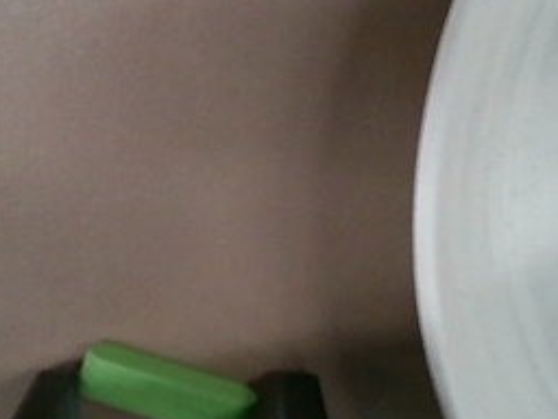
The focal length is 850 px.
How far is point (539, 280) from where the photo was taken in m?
0.146

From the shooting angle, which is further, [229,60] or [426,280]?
[229,60]

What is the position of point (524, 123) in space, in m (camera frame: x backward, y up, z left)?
(-0.138, 0.014, -0.040)

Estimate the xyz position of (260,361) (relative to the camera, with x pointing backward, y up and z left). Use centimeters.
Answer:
(-16.0, -2.8, 0.4)

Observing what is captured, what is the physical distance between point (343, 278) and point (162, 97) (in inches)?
1.80

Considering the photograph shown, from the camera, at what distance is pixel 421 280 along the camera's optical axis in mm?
123

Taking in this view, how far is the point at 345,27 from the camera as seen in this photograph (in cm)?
14.3

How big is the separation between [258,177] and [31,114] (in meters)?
0.042

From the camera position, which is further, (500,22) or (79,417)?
(79,417)

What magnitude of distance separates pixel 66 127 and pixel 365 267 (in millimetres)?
59

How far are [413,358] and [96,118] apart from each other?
0.072 meters

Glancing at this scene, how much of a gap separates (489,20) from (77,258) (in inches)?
3.27

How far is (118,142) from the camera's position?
0.148 m

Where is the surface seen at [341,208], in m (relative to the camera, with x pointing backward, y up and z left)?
(-0.151, 0.001, -0.011)

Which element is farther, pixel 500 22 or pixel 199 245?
pixel 199 245

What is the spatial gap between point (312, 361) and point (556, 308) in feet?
0.144

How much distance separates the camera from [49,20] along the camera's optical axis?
0.142 m

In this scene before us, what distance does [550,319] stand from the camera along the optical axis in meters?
0.149

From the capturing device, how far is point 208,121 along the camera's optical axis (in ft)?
0.483

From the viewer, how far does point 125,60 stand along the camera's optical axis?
144mm

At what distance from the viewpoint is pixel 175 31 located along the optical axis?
143 mm
